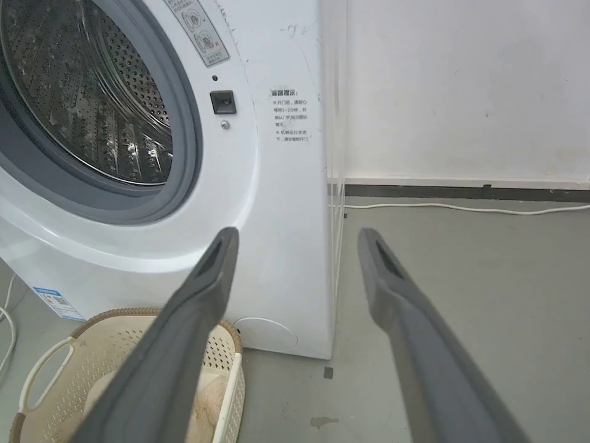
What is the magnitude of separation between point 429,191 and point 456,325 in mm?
403

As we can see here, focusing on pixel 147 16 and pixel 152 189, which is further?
pixel 152 189

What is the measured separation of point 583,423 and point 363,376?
13.45 inches

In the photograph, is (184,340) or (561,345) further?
(561,345)

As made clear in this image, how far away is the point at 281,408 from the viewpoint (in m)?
0.514

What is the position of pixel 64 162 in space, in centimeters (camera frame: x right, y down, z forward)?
(-36.6, -9.3, 46.3)

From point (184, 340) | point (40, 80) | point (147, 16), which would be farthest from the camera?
point (40, 80)

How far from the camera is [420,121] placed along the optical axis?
0.760 meters

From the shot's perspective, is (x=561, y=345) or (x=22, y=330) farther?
(x=22, y=330)

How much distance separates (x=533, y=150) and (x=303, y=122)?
774mm

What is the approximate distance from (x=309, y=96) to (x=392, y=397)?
503 mm

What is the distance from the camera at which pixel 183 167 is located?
0.337 m

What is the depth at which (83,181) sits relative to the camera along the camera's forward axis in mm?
469

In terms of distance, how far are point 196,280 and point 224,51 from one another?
0.239 m

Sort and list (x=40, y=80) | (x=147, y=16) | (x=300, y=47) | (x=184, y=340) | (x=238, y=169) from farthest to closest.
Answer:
(x=40, y=80)
(x=238, y=169)
(x=147, y=16)
(x=300, y=47)
(x=184, y=340)

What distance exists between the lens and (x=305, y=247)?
0.360 metres

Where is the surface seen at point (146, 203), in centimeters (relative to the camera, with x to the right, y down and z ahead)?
(-19.5, -2.3, 39.1)

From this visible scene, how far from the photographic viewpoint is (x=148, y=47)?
26.0 cm

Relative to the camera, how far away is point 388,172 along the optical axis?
0.869 m

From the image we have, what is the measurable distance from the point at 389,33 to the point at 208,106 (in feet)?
1.811

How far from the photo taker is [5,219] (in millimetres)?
447

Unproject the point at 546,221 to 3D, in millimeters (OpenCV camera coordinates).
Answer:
(651, -1, 777)

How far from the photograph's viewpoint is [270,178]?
1.003ft
